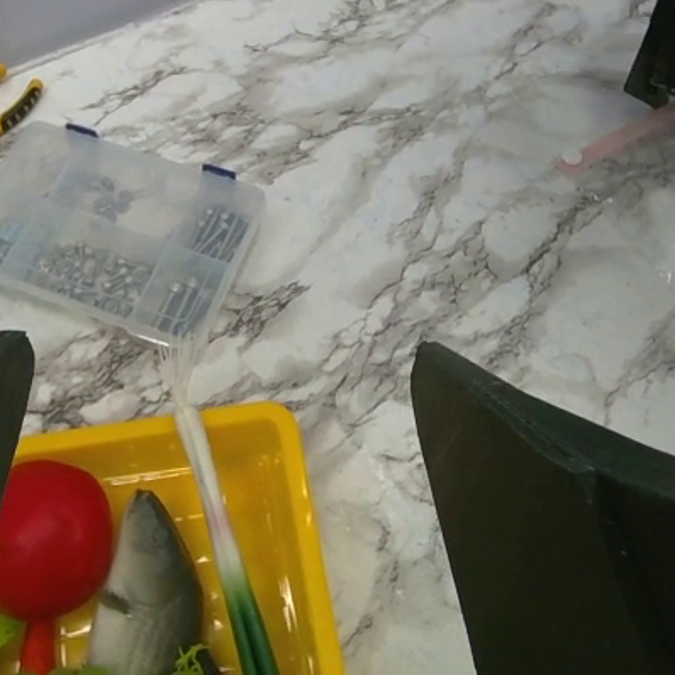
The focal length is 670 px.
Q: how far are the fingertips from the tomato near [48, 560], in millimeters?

244

